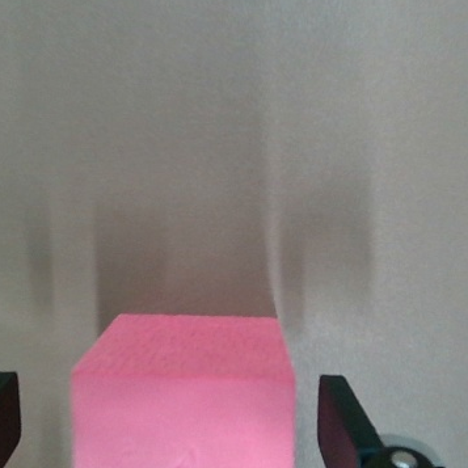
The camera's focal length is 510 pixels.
Input: What left-right shift would put the TCP in line with the pink block near [180, 417]?
Output: 0.5 cm to the right or so.
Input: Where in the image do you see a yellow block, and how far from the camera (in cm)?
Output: I'd need a view that shows the yellow block, and this one doesn't.
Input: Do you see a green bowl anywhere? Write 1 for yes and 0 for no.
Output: 0
